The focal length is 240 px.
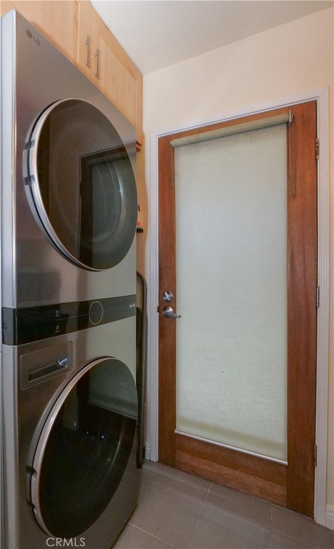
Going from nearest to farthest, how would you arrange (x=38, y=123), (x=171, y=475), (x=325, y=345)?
(x=38, y=123) → (x=325, y=345) → (x=171, y=475)

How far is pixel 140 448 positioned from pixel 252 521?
2.18 ft

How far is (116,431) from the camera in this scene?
3.24ft

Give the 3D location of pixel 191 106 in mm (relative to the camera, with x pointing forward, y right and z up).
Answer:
(1467, 150, 1036)

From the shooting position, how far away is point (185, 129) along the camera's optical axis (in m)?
1.47

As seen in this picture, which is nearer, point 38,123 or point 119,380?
point 38,123

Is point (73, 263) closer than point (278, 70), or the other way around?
point (73, 263)

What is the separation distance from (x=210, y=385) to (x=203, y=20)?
2007mm

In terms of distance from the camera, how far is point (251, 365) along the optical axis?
134 cm

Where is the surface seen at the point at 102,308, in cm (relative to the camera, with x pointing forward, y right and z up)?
(91, -25, -13)

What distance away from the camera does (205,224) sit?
144 cm

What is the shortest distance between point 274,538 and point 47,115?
74.6 inches

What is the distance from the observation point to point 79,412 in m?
0.80

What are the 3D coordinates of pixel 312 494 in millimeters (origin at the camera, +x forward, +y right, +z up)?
(1185, 724, -1094)

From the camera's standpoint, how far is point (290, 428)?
1.25 metres

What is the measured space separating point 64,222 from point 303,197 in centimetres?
115

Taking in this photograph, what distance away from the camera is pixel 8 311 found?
24.9 inches

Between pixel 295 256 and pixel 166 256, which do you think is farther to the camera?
pixel 166 256

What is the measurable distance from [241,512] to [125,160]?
1808mm

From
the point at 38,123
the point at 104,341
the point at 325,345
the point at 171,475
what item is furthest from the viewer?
the point at 171,475

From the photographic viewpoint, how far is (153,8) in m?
1.18

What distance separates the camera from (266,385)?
4.29 ft

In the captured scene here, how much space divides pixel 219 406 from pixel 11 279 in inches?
51.8
